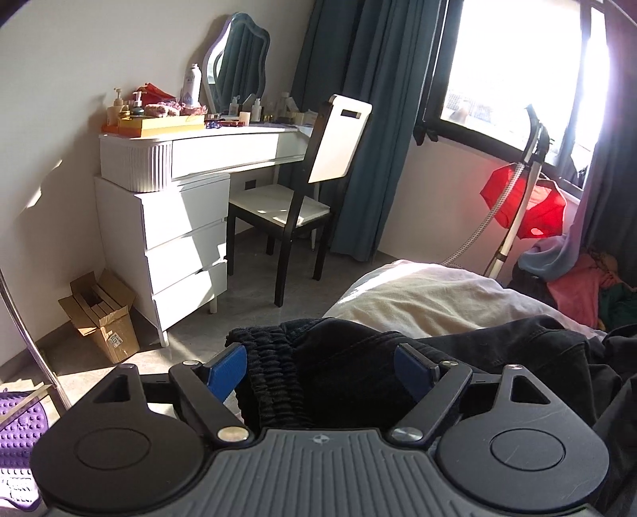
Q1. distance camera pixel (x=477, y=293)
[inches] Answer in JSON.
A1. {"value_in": 18.2}

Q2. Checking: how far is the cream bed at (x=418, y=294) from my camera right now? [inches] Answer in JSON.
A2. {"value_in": 17.7}

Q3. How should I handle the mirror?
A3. Hold it firmly by its frame and move it gently, since the glass could break.

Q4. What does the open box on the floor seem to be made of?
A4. It seems to be made of brown cardboard.

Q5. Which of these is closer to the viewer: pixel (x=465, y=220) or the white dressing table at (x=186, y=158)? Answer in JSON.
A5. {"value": "white dressing table at (x=186, y=158)"}

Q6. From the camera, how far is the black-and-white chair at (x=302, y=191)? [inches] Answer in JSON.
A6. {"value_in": 42.9}

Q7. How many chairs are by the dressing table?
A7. One chair

